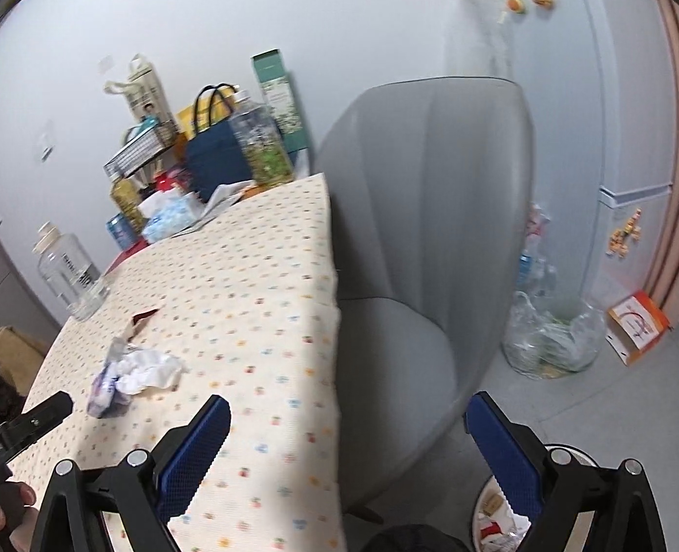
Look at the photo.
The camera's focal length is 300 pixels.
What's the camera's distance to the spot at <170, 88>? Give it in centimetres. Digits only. 76.6
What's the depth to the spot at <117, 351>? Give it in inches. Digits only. 10.1
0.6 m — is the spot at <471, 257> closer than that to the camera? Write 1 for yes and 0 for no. 1
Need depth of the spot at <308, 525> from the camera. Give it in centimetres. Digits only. 13.3
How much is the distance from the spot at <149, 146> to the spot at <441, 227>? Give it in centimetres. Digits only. 89.6
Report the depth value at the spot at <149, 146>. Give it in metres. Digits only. 0.758
